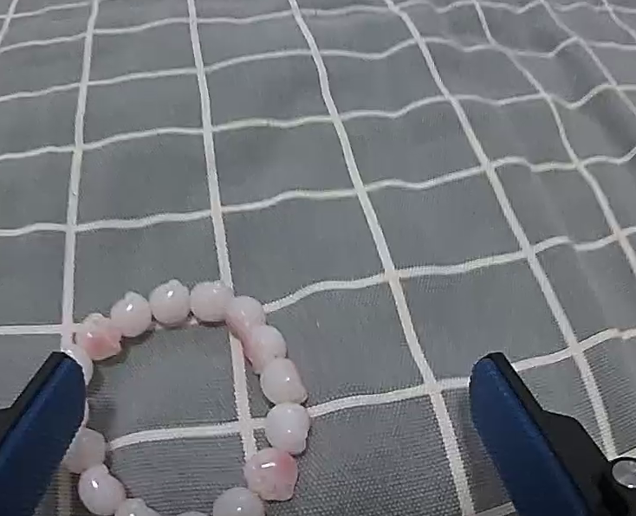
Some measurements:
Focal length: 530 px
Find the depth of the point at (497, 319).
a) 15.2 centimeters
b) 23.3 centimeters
a

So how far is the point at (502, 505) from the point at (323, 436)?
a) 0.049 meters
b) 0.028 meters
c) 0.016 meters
a

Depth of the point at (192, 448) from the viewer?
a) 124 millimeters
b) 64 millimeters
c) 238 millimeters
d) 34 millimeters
a

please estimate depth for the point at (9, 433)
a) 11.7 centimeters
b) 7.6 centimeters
b

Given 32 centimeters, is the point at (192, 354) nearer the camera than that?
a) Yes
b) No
a

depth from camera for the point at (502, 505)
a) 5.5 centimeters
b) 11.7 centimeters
b

